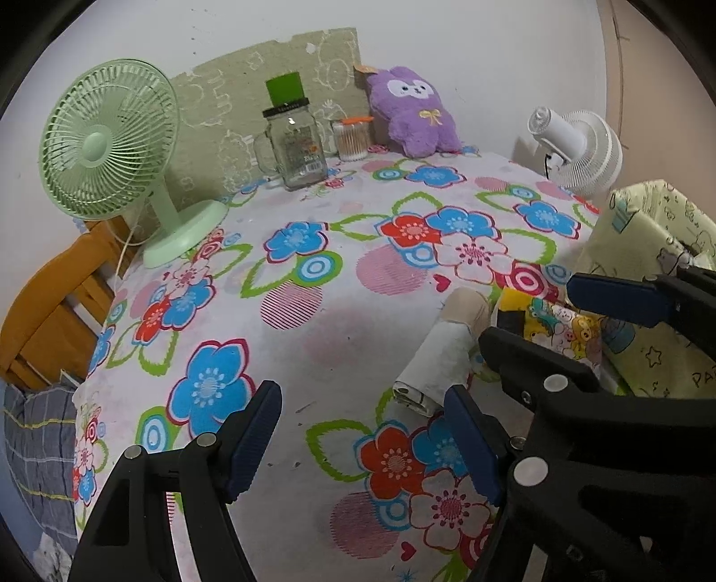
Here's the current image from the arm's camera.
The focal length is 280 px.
In this photo, of the point at (415,534) and the point at (174,316), the more distant one is the point at (174,316).
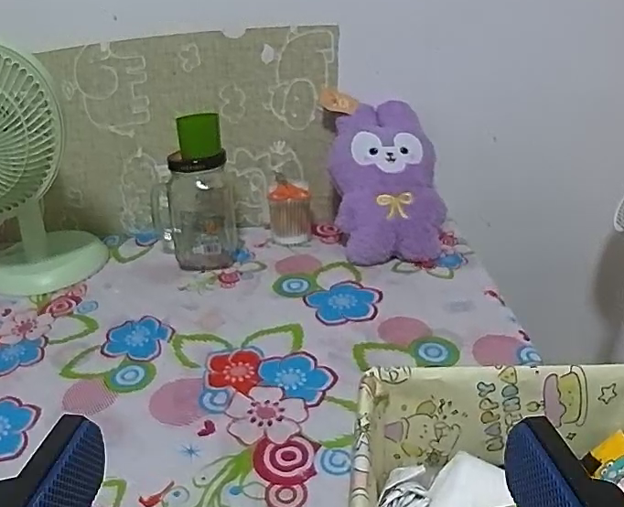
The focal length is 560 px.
In this photo, of the point at (7,426) and the point at (59,358), the more distant one is the point at (59,358).
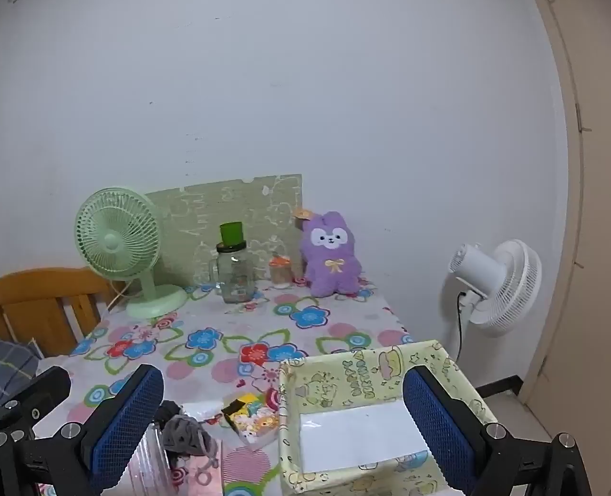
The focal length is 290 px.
In this photo, of the point at (261,345) and the point at (428,474), the more distant one is the point at (261,345).
